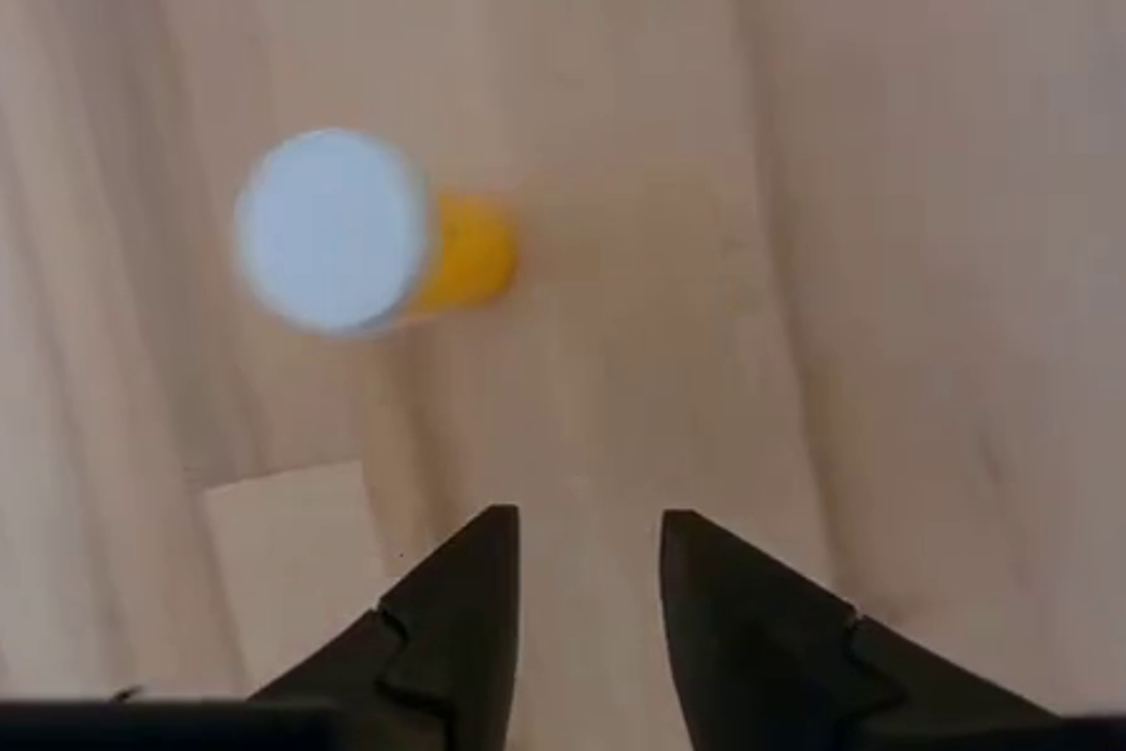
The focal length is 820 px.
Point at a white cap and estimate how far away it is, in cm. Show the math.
Location: (336, 217)
Endpoints: (326, 331), (340, 129)
Apparent size = √((340 - 326)² + (331 - 129)²) = 202 px
Physical size ≈ 2.7 cm
Depth = focal length × physical size / apparent size = 820 × 2.7 / 202 = 11.0 cm
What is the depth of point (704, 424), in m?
0.166
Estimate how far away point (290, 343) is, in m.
0.183
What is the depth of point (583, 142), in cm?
16.3
